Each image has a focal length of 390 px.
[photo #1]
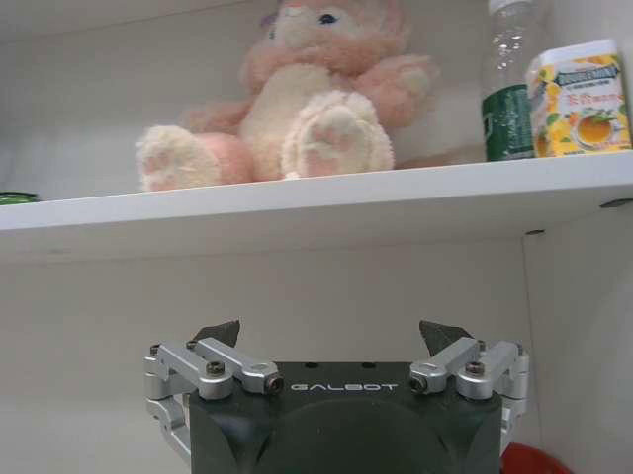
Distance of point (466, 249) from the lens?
It's 43.1 cm away.
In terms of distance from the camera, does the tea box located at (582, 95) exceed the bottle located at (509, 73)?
nope
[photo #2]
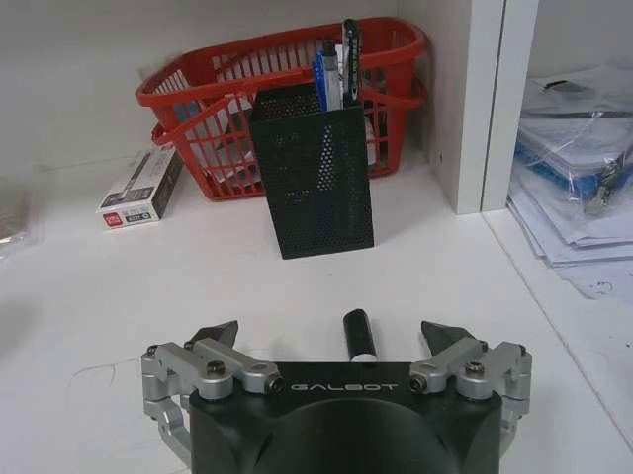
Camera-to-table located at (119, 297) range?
29.8 cm or so.
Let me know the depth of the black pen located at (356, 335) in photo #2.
Estimated at 21.7 cm.
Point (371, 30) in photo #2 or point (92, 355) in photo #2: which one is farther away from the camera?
Probably point (371, 30) in photo #2.
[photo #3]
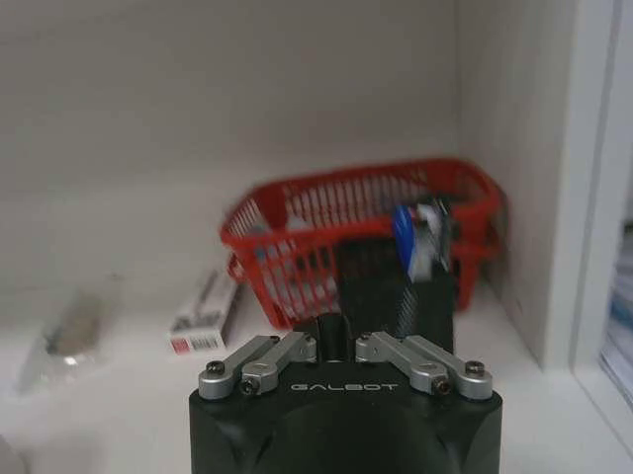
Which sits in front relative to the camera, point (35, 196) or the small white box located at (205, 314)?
The small white box located at (205, 314) sits closer.
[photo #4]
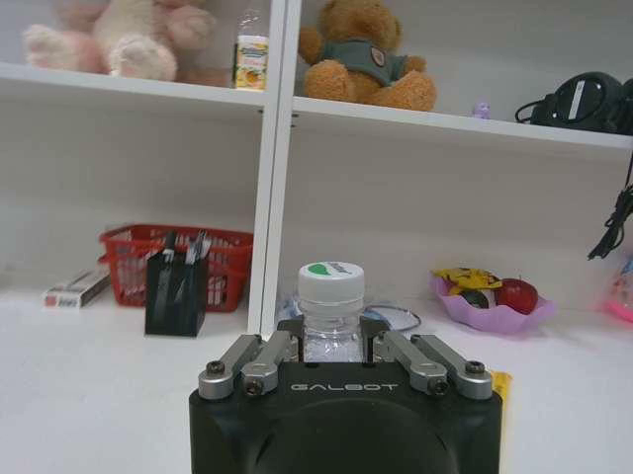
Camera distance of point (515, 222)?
I'd say 82.5 cm.
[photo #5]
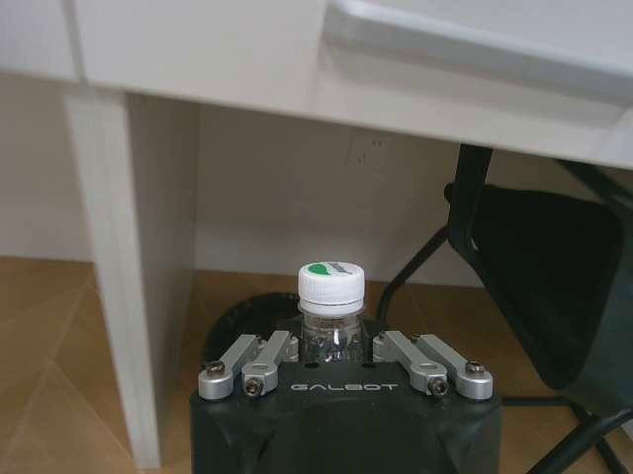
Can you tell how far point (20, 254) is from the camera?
90.8 cm, roughly.
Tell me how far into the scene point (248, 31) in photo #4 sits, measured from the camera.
It's 58.8 cm away.
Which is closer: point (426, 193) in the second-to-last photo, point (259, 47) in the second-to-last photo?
Point (259, 47) in the second-to-last photo, I think.
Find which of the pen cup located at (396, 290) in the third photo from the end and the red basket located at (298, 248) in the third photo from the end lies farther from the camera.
The red basket is further.
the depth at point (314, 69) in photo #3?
43.2 cm, roughly.
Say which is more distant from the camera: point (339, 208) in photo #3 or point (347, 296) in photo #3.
That's point (339, 208) in photo #3.
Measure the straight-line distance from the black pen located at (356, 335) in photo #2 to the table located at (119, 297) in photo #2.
Approximately 19.2 cm.
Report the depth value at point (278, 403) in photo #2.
That's 11.4 cm.
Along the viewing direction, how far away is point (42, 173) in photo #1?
It's about 55.0 cm away.
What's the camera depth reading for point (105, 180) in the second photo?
47.9 cm.
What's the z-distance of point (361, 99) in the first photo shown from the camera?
Roughly 24.6 cm from the viewpoint.
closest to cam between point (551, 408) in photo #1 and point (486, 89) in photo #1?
Point (486, 89) in photo #1 is the nearer one.
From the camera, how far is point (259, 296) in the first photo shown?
47.1 cm.
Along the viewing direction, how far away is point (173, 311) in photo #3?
I'd estimate 46.2 cm.
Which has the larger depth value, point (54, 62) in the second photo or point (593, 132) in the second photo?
It would be point (54, 62) in the second photo.
